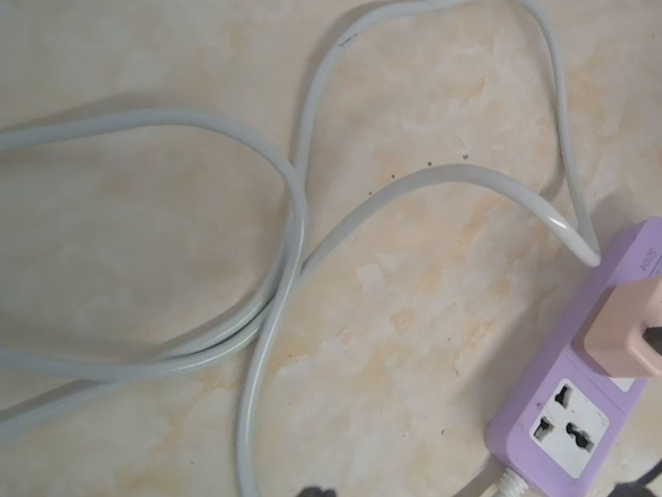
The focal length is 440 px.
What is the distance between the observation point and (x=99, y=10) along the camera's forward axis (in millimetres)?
261

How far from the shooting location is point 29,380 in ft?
0.741

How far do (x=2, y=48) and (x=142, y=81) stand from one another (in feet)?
0.192

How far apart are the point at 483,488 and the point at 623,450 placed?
0.282ft

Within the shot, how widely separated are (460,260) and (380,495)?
11.7cm

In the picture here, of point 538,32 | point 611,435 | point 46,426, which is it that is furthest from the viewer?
point 538,32

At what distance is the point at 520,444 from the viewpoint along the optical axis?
195 mm

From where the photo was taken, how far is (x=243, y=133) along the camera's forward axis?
0.225 m

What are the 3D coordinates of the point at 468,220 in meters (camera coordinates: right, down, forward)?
(0.079, -0.015, 0.243)

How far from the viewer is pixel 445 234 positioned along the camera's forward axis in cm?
24.1

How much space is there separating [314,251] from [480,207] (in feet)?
0.319

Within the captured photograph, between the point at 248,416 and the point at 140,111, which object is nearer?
the point at 248,416

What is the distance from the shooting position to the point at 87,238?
23.8 centimetres

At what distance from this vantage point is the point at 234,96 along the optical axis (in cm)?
25.4

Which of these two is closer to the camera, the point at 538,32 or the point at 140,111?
the point at 140,111

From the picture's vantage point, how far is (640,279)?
188 millimetres

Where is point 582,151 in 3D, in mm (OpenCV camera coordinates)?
(162, -59, 253)

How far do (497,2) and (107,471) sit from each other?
1.038ft

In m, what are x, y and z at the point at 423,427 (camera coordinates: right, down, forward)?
(0.048, 0.086, 0.222)

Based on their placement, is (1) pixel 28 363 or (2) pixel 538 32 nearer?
(1) pixel 28 363

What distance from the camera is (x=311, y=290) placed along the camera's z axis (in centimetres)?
23.5

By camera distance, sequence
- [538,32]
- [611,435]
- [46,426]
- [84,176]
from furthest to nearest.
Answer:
[538,32] > [84,176] > [46,426] > [611,435]

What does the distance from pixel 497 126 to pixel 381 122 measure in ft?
0.238
